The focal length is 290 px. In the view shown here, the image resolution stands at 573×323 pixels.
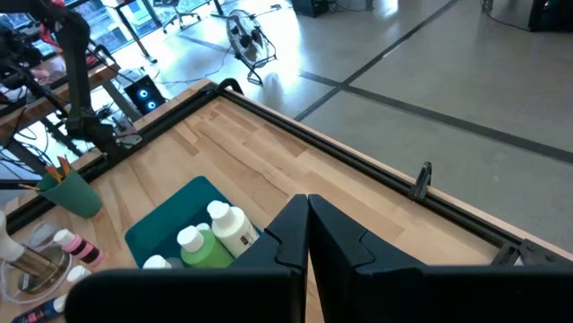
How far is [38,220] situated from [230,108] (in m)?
0.600

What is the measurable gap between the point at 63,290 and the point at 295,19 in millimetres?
3752

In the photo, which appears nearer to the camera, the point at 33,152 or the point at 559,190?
the point at 559,190

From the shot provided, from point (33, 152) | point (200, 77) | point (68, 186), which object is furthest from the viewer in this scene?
point (200, 77)

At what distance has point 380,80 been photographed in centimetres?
223.5

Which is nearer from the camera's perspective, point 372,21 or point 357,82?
point 357,82

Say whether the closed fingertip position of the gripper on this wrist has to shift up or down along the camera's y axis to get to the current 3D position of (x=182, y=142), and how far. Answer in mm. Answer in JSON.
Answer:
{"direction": "up", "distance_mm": 68}

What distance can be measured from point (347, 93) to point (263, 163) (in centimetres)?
172.5

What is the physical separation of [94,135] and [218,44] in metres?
3.352

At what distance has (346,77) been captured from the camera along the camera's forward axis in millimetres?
2391

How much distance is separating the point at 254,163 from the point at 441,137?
55.23 inches

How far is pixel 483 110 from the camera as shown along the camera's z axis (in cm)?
173.2

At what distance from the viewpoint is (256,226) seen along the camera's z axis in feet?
1.806

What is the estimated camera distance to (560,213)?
1.218 m

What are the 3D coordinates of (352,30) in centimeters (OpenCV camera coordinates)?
(69.1, -132.8, 298.4)

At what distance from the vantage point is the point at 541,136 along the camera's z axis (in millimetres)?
1501

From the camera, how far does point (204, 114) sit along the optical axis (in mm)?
911

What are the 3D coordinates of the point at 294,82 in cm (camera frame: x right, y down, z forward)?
(8.0, -68.6, 258.9)

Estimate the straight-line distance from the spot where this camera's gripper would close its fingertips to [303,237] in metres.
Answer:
0.038

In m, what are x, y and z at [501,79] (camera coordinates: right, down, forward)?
(1.405, -0.518, 1.868)

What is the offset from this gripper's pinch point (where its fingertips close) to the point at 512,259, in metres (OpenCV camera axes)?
(0.285, 0.111, 0.265)

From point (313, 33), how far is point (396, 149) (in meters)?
2.027

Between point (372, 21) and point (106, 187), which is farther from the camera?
point (372, 21)

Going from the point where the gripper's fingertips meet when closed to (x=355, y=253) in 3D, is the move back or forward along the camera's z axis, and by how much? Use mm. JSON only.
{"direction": "back", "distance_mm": 45}

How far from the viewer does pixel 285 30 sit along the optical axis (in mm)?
3515

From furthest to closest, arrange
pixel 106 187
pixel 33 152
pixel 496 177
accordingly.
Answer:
1. pixel 33 152
2. pixel 496 177
3. pixel 106 187

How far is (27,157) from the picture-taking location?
152.6 cm
